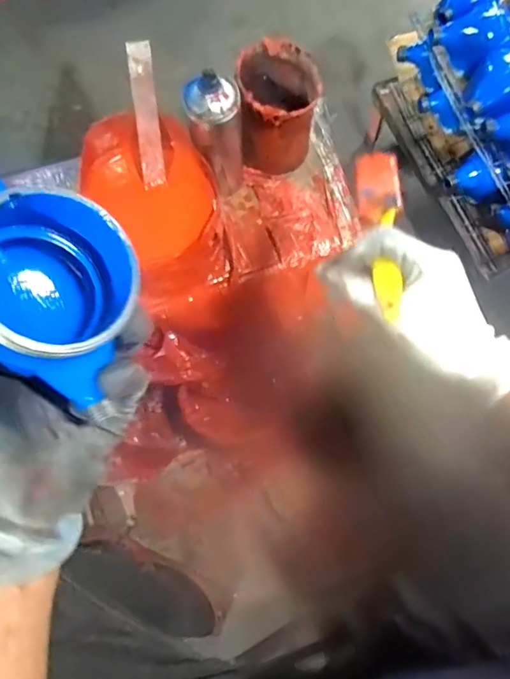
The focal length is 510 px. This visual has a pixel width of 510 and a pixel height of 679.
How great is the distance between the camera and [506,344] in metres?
0.392

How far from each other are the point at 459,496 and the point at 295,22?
1198 mm

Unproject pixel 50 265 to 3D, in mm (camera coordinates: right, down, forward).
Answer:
(-115, -42, 288)

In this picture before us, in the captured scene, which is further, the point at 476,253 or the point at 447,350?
the point at 476,253

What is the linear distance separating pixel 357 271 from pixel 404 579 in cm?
26.6

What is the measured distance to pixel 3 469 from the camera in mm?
254

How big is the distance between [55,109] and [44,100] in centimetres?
3.6

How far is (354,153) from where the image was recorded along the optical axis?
1.019 meters

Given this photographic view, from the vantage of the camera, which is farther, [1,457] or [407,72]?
[407,72]

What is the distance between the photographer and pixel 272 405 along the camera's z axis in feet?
2.646

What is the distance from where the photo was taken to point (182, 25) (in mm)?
1086

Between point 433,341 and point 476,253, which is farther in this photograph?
point 476,253

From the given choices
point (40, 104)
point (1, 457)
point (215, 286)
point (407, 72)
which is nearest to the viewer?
point (1, 457)

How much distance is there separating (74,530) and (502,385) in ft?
0.974

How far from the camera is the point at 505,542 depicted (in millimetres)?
405

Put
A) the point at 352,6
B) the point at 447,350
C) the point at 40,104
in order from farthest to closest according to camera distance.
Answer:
the point at 352,6, the point at 40,104, the point at 447,350

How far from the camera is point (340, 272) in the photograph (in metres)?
0.395

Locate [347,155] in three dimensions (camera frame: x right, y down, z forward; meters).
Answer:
(0.185, -0.371, 1.030)

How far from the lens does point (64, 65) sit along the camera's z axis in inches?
41.06

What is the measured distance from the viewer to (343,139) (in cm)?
104.7

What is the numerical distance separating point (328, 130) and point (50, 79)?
62.7 cm

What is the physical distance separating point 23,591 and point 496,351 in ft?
1.143

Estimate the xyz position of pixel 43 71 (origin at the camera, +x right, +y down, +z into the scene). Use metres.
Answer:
(-0.431, -0.545, 1.042)
